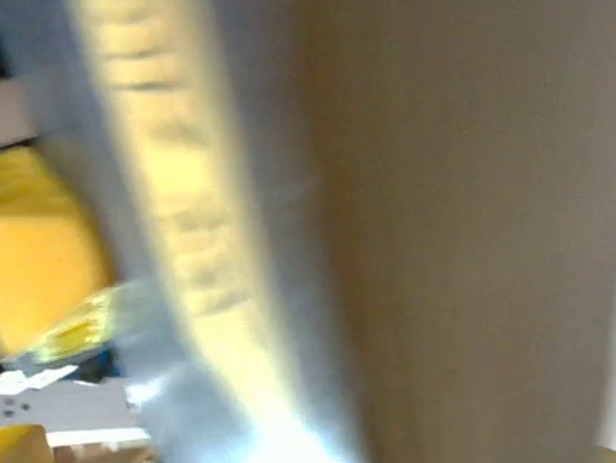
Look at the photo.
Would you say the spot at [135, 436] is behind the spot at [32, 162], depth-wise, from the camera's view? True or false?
true
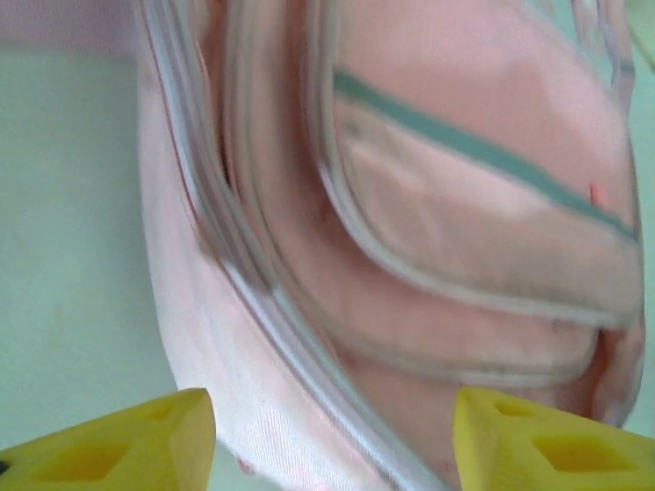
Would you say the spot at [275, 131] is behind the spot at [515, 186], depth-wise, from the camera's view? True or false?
false
